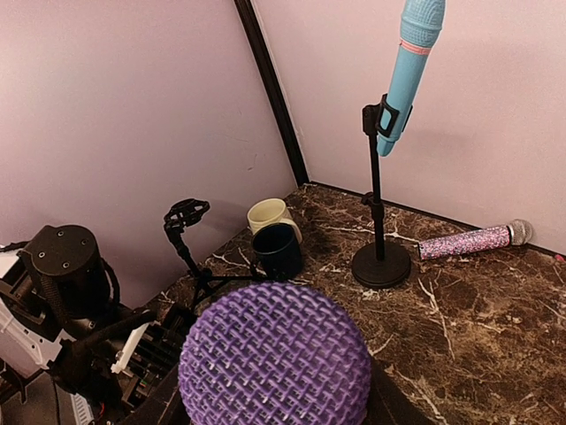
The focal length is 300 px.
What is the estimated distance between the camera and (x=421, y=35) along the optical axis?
0.802 ft

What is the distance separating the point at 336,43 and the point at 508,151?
406 millimetres

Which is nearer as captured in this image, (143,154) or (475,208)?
(475,208)

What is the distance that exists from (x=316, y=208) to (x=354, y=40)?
16.40 inches

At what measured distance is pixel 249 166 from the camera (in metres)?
0.826

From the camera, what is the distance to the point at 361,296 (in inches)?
19.93

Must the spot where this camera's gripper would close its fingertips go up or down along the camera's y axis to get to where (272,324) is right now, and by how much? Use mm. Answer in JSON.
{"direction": "up", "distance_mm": 28}

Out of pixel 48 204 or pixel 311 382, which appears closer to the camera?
pixel 311 382

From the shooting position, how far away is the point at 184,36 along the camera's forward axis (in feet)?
2.008

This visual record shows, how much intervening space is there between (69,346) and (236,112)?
654 millimetres

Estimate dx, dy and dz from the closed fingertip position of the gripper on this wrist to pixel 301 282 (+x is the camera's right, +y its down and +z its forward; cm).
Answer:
(5.1, 8.2, 49.0)

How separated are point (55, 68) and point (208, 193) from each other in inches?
18.87

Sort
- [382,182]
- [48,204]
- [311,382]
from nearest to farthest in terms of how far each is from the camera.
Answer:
[311,382]
[48,204]
[382,182]

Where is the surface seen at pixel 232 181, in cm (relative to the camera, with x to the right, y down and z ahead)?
(-11.4, -8.6, 80.1)

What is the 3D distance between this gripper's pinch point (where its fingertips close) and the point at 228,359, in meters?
0.043

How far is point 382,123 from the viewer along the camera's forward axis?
0.360 metres

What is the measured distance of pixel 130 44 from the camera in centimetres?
54.1

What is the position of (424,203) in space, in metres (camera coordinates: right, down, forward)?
(0.342, -0.023, 0.634)

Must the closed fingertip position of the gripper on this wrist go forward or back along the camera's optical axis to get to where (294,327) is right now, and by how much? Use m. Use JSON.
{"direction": "back", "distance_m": 0.032}

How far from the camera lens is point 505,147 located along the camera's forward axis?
1.363 feet

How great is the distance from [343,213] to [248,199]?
10.85 inches

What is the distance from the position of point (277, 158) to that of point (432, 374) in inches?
27.32

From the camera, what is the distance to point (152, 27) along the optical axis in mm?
557

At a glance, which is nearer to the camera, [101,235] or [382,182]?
[101,235]

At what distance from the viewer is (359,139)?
687 millimetres

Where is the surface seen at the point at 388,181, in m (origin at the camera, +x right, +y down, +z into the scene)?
(0.272, -0.077, 0.687)

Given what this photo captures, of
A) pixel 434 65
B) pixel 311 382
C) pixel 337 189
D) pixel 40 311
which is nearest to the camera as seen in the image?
pixel 311 382
